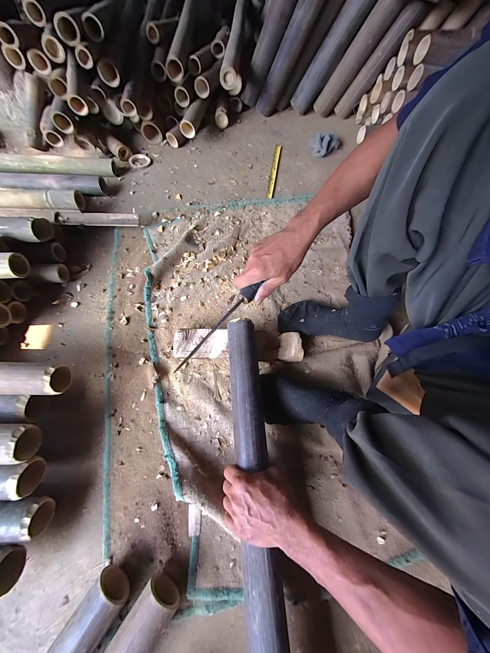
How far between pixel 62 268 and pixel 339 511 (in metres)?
0.88

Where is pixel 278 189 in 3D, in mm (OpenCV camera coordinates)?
(117, -480, 794)

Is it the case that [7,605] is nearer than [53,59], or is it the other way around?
[7,605]

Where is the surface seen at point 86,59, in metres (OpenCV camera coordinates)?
(-0.413, -0.694, 0.588)

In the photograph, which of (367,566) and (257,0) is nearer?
(367,566)

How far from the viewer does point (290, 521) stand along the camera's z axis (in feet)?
1.04

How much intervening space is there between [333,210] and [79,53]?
78.0cm

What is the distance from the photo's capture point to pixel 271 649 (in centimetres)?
31.5

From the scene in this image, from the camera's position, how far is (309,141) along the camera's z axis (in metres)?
0.88

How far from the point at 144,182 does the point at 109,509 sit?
939 mm

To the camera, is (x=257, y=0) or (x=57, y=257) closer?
(x=57, y=257)

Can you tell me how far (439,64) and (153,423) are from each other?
4.165 ft

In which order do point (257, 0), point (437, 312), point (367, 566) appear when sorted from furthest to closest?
point (257, 0) → point (437, 312) → point (367, 566)

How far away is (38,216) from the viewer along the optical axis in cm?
63.3

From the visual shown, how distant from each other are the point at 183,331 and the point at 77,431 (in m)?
0.32

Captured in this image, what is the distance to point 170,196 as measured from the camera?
770 millimetres

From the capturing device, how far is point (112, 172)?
2.557ft

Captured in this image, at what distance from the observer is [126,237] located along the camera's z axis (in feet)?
2.27

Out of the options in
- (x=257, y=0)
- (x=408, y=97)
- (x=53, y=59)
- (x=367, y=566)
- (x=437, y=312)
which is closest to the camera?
(x=367, y=566)

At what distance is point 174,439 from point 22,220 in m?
0.62

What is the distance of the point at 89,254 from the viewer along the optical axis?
673 millimetres

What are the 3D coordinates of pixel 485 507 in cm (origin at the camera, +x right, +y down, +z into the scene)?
(12.8, 9.6, 12.0)

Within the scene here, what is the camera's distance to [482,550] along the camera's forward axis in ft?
0.37
